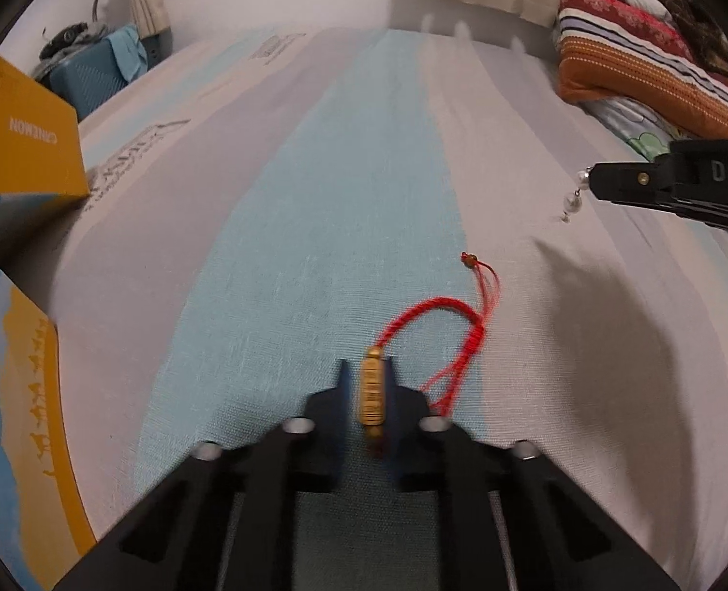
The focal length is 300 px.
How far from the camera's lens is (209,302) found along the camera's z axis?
5.46 inches

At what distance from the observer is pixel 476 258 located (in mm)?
156

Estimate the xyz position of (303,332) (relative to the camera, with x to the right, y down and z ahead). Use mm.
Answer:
(-27, 17, 131)

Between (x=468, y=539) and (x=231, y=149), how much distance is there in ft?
1.010

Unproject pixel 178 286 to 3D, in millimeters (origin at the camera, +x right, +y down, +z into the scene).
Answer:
(-104, -5, 144)

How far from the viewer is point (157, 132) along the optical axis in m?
0.297

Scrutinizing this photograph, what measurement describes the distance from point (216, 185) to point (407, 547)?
252mm

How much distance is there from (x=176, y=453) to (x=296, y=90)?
1.463ft

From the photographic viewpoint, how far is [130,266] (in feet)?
0.501

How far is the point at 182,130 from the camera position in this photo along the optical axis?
0.943ft

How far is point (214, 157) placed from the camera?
231mm

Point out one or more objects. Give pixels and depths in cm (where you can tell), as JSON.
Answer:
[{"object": "red cord bracelet", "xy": [374, 393]}, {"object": "bed", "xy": [281, 253], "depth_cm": 15.8}]

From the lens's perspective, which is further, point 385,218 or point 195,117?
point 195,117

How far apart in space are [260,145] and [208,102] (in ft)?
0.847

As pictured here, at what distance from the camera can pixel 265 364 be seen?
12.1 centimetres

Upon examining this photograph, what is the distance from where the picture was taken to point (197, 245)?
0.532 ft

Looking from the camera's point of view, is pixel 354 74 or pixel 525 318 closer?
pixel 525 318

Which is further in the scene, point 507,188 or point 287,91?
point 287,91
